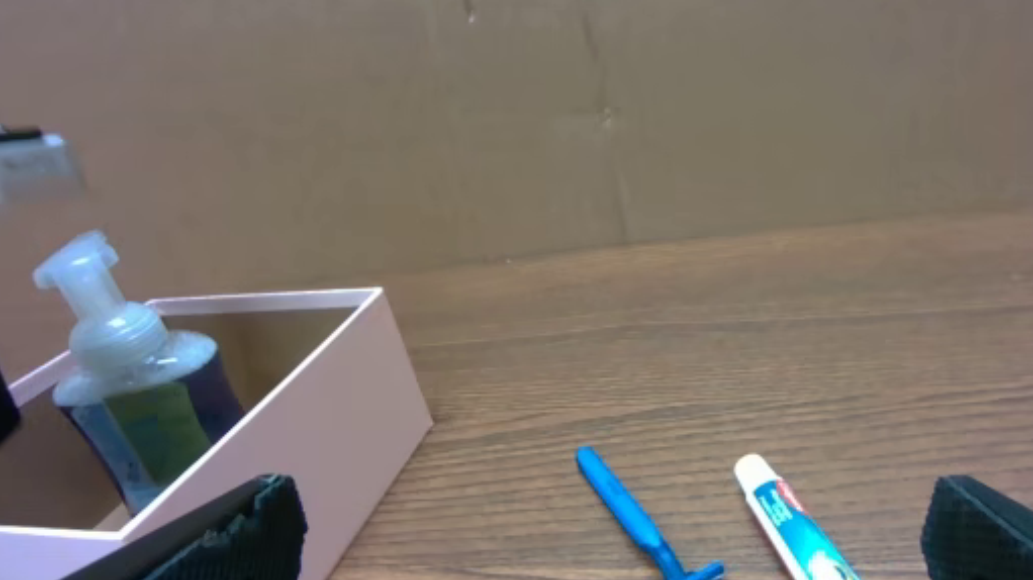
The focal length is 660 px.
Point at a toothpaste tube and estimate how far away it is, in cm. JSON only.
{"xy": [797, 538], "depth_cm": 28.0}
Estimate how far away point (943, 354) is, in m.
0.409
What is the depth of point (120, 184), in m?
0.685
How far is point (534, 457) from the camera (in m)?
0.388
